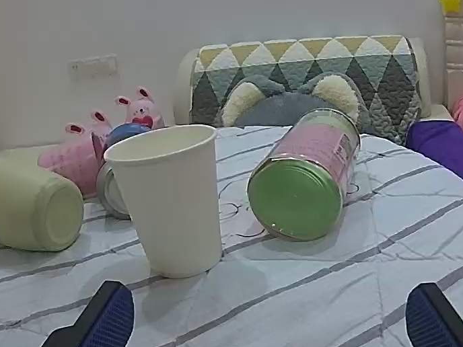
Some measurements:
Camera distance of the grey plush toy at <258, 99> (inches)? It's 42.7in away.
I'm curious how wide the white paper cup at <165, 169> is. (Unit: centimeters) That'd be about 5.7cm.
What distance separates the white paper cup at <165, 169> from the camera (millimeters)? I'd say 232mm.
